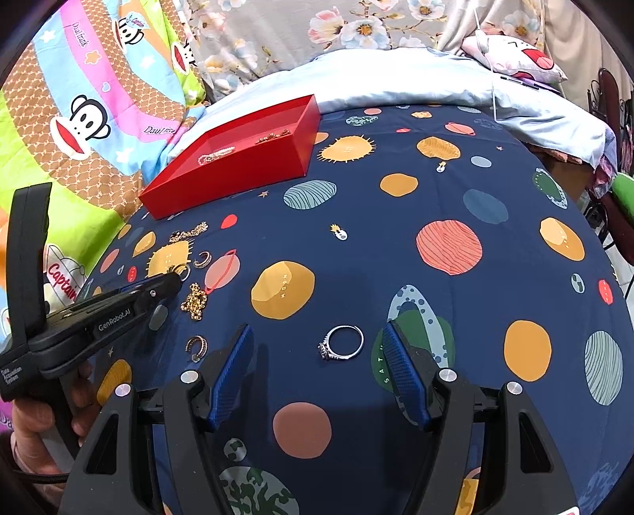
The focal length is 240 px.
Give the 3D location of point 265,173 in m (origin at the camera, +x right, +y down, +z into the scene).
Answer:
(-0.056, -0.099, 0.243)

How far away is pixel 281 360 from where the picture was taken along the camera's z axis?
128mm

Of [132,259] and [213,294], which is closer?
[213,294]

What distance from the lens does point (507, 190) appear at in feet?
0.536

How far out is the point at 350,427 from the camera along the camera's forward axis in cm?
9.7

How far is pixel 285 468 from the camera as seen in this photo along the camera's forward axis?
0.292 ft

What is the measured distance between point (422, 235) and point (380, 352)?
0.086 metres

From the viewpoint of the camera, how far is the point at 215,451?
0.100 m

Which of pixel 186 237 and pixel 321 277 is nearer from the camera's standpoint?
pixel 321 277

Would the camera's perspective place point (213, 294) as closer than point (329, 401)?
No

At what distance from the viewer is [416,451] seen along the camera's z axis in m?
0.081

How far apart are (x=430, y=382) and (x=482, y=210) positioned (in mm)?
150

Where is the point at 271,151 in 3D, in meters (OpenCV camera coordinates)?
(-0.047, -0.114, 0.222)

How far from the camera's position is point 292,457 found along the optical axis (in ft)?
0.304

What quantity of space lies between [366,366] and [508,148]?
0.304 metres

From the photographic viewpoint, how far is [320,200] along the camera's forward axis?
0.212 meters

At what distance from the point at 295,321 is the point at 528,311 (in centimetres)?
14.0
